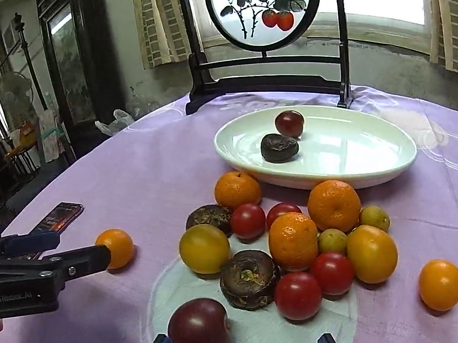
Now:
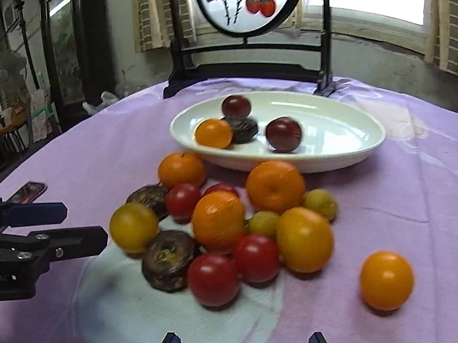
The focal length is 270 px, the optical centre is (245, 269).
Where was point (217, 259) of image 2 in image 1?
[301, 277]
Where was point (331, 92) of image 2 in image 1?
[351, 102]
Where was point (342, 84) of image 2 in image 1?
[359, 92]
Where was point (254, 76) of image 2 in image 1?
[274, 89]
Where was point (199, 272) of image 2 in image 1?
[289, 291]
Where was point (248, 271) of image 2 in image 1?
[327, 285]
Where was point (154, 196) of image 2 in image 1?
[217, 216]
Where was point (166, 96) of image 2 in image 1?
[188, 112]
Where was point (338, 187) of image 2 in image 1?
[384, 201]
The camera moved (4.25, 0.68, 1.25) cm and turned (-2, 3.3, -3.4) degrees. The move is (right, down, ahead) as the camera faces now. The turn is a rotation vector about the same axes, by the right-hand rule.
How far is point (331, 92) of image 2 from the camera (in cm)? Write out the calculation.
Same point in image 1: (351, 102)
Lens distortion: too large to triangulate
Depth by eye ≈ 43.6 cm
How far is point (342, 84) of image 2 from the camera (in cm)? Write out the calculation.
Same point in image 1: (359, 92)
Lens distortion: too large to triangulate
Depth by eye ≈ 47.2 cm
